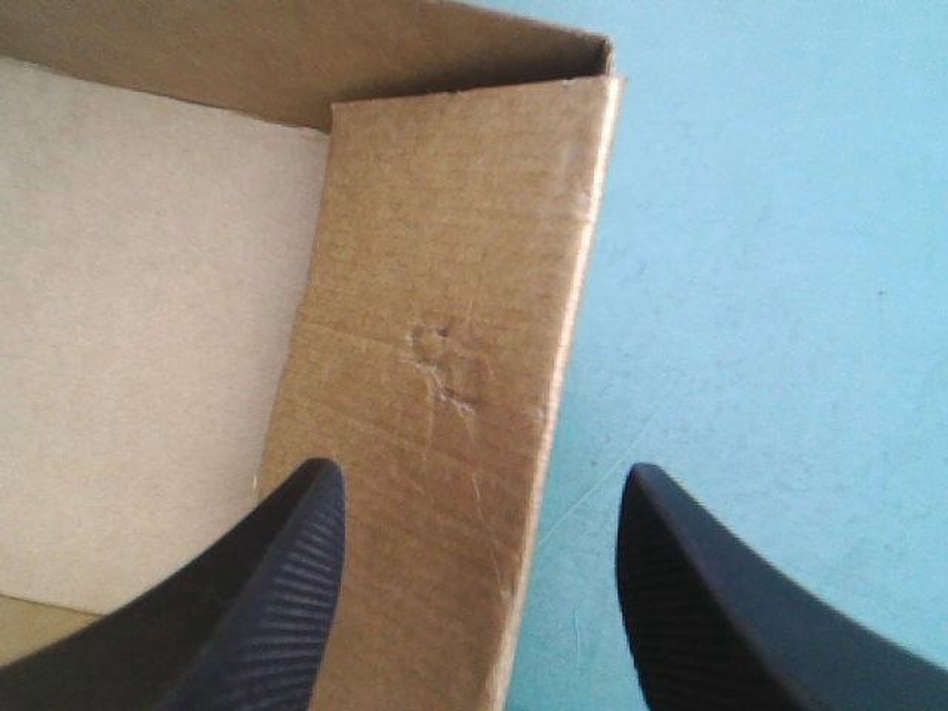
Give me the fingertip distance to the spot at pixel (446,365). In m, please. Digits only. -> 0.062
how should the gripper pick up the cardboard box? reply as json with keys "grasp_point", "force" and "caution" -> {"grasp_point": "the upright side wall, with one finger inside and one outside", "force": "gentle but firm", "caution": "cardboard can crease or crush if squeezed too hard"}
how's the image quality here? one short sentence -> it's evenly lit but a bit soft and grainy.
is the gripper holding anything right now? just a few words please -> no, nothing between the fingers
